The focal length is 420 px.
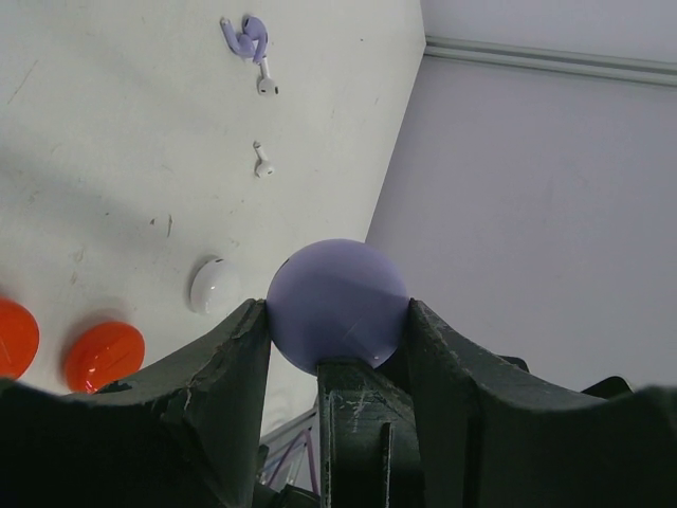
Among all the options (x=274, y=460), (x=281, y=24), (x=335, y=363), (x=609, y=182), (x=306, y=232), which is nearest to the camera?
(x=335, y=363)

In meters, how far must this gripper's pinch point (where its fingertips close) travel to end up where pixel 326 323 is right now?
0.019

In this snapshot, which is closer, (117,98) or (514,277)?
(117,98)

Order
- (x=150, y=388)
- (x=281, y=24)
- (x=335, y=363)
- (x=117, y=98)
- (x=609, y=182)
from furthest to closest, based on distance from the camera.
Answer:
(x=609, y=182)
(x=281, y=24)
(x=117, y=98)
(x=335, y=363)
(x=150, y=388)

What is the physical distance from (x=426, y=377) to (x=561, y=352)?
672mm

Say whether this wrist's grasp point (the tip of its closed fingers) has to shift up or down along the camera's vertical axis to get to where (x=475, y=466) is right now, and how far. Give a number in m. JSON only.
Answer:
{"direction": "down", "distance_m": 0.019}

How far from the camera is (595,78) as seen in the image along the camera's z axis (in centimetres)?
72.1

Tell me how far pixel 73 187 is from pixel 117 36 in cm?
8.2

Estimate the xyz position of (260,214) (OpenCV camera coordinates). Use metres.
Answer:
(-0.075, -0.042, 0.397)

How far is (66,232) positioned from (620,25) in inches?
30.70

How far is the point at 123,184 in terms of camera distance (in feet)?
0.798

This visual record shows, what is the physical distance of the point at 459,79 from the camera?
31.02 inches

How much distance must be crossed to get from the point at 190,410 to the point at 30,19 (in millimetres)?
197

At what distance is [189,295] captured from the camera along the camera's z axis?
330mm

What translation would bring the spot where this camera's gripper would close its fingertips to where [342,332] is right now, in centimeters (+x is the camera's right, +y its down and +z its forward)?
(0.1, 0.6, -1.8)

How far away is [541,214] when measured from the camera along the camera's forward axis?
717mm

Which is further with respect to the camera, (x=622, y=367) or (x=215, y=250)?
(x=622, y=367)

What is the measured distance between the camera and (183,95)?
0.266 meters

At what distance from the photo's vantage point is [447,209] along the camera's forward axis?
2.500 ft

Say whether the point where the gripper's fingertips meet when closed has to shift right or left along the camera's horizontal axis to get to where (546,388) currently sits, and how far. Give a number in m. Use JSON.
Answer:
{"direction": "right", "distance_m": 0.036}

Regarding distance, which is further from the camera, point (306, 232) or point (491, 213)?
point (491, 213)

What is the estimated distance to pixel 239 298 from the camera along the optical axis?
1.320 feet

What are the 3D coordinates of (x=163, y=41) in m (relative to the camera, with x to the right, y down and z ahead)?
(-0.103, -0.127, 0.240)

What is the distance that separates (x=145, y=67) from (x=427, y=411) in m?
0.236

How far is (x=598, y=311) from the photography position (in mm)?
673

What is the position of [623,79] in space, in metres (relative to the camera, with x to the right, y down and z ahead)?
(0.489, -0.306, 0.704)
